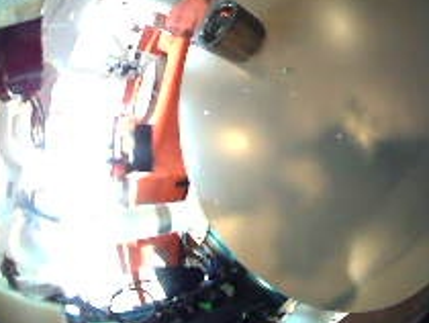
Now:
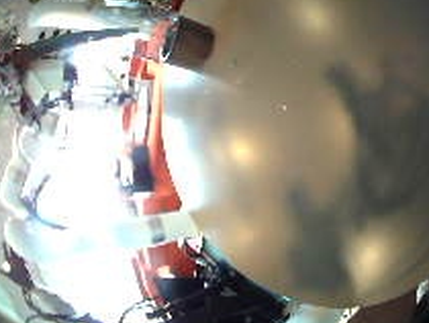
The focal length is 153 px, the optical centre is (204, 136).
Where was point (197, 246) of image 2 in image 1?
[199, 237]
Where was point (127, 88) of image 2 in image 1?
[132, 60]
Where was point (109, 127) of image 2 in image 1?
[109, 98]
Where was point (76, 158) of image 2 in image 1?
[72, 124]
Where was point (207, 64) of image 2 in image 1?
[252, 60]
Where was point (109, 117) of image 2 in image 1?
[110, 87]
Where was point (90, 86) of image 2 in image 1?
[96, 52]
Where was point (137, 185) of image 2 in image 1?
[136, 163]
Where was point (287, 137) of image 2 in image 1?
[330, 159]
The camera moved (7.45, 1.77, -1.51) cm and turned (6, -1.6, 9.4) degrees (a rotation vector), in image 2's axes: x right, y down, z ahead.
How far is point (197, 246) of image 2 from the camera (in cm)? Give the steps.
In image 1: (199, 237)
Lens distortion: too large to triangulate
Depth by eye ≈ 45.4 cm
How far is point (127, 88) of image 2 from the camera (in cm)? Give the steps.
In image 1: (132, 60)
Lens distortion: too large to triangulate
Depth by eye ≈ 464.8 cm
